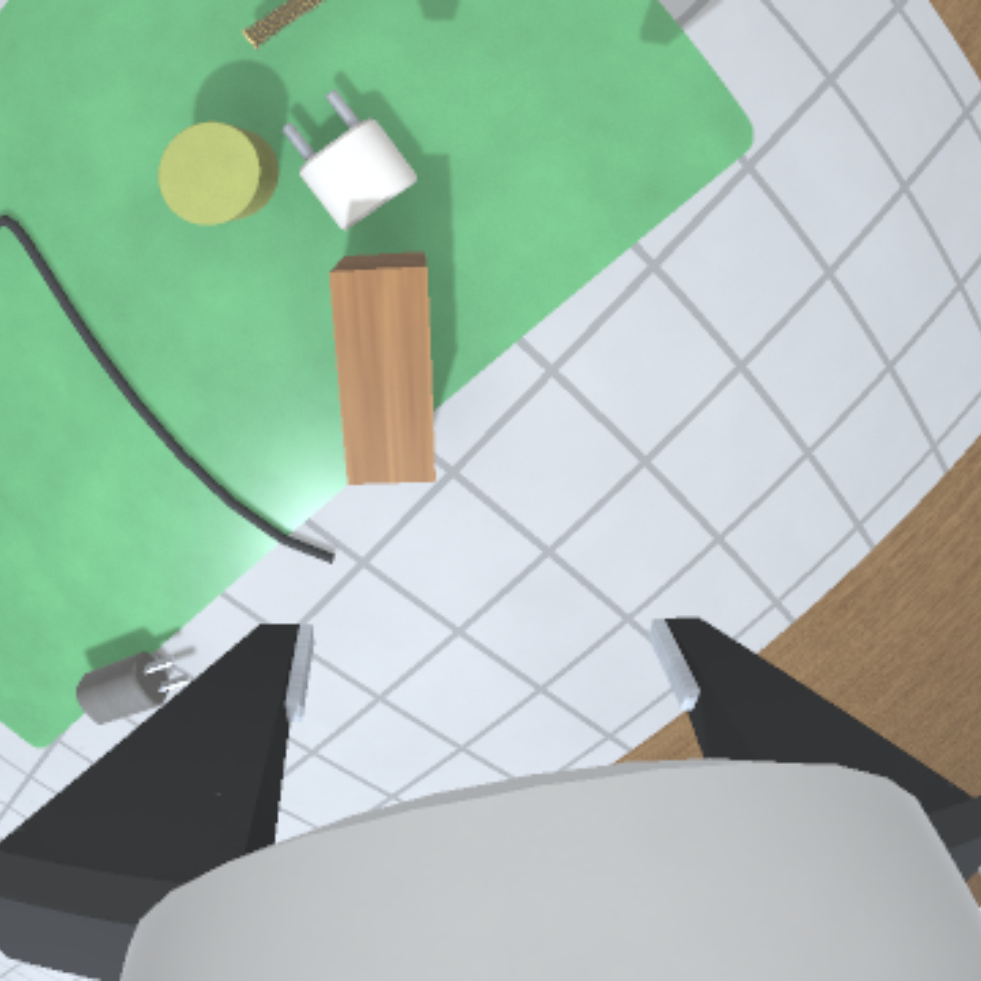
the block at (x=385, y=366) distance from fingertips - 4.6 in
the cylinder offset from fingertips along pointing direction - 5.1 in
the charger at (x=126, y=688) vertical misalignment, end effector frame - down by 5.9 in
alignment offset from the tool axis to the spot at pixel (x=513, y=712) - right by 1.8 in, down by 7.1 in
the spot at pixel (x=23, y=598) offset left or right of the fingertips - left by 8.2 in
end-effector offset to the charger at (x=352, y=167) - left by 1.2 in, up by 2.9 in, forward by 5.6 in
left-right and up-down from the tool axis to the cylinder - left by 2.9 in, up by 2.9 in
